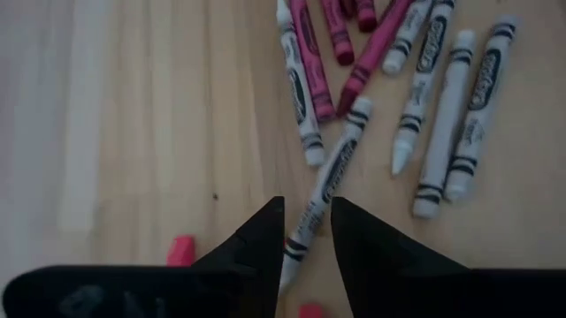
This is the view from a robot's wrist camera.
Horizontal and vertical move so the jaws point at the white crayon near (496, 54)? No need to be exact. 3 in right / 2 in up.
What distance along the pointing axis separates the jaws from the pinkish crayon near (325, 111)? No need to be exact. 1 in.
Forward gap along the tool axis between gripper tips and the white crayon near (496, 54)? No need to be exact. 1 in.
